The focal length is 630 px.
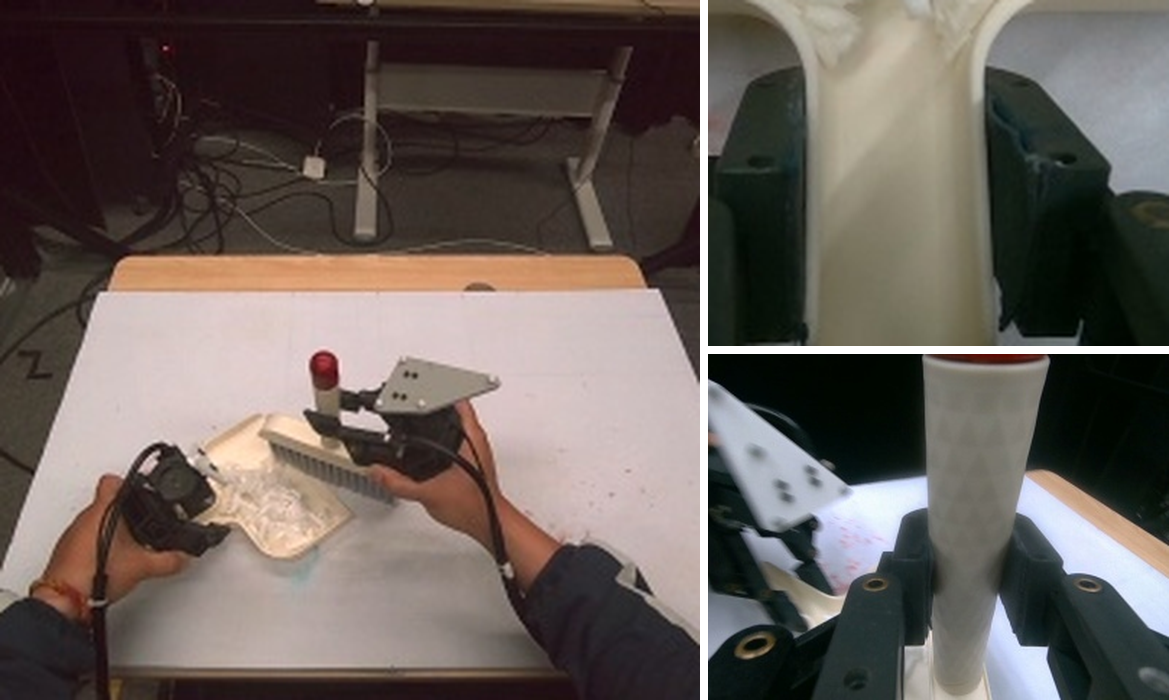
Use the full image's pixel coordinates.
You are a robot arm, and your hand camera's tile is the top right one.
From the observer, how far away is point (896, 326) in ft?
0.306

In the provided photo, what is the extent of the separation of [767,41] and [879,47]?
23 mm

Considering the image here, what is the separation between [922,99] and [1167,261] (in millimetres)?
44

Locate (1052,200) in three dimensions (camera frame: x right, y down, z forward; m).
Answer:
(0.013, 0.003, 0.077)

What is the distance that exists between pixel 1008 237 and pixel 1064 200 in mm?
10

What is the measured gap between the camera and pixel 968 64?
0.093 m

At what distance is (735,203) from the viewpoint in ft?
0.235

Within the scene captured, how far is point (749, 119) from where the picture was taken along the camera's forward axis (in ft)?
0.270

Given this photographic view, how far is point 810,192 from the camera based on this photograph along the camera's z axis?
0.280 feet

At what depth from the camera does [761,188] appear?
0.234 feet

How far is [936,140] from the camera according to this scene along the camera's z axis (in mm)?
97

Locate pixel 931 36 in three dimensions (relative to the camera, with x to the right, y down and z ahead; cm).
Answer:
(-0.1, -2.1, 9.8)

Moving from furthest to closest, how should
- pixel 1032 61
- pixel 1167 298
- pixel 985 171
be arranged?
pixel 1032 61
pixel 985 171
pixel 1167 298

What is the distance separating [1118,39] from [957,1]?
0.037m

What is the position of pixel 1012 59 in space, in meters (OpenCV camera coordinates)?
(0.013, -0.020, 0.113)

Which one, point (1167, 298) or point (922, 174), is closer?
point (1167, 298)

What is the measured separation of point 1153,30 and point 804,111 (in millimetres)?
68

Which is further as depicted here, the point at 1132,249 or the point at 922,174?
the point at 922,174

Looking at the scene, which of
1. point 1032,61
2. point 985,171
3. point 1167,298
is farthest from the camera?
point 1032,61

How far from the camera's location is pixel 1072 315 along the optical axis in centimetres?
8.5

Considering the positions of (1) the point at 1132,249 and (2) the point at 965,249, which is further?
(2) the point at 965,249

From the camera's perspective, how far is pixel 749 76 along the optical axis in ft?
0.355
